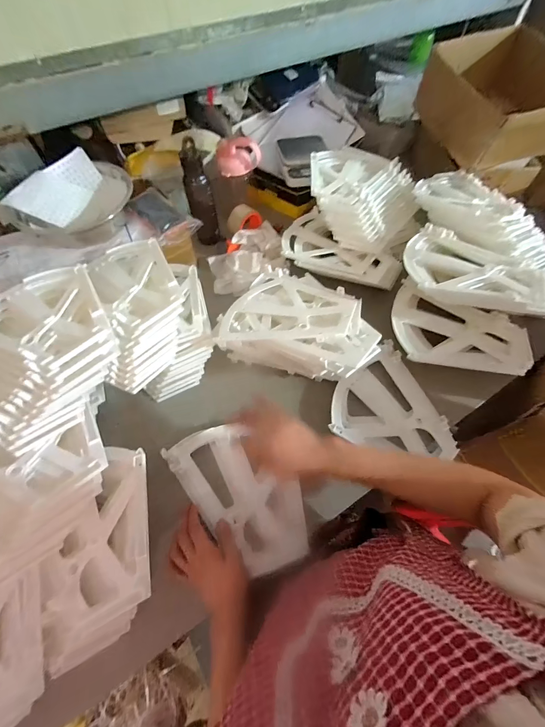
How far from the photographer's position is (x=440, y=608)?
21.9cm

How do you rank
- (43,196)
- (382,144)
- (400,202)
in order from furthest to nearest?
1. (382,144)
2. (400,202)
3. (43,196)

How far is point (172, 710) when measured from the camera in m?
0.751

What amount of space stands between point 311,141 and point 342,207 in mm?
365

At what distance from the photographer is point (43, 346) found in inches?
17.11

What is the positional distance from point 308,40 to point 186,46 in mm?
347

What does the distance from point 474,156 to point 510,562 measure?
0.823 metres

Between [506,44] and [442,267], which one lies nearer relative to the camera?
[442,267]

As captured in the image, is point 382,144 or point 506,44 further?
point 382,144

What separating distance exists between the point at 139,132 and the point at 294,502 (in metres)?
1.092

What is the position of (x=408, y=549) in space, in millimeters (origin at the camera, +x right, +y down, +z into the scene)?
(152, 208, 321)

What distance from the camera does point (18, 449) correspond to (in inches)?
16.28

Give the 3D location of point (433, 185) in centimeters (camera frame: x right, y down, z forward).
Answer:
(40.7, -44.9, 72.5)

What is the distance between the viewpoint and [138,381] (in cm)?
50.8

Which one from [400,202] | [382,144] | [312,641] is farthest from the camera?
[382,144]

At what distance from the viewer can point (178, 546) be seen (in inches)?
17.78

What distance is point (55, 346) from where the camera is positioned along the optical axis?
1.446 feet

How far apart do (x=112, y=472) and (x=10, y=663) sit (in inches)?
9.31

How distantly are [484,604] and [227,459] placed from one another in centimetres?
40.7

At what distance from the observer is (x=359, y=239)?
2.219 feet

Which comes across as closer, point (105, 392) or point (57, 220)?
point (105, 392)

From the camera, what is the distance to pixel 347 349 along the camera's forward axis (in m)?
0.530

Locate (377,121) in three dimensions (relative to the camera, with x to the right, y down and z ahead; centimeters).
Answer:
(35.9, -82.6, 98.2)
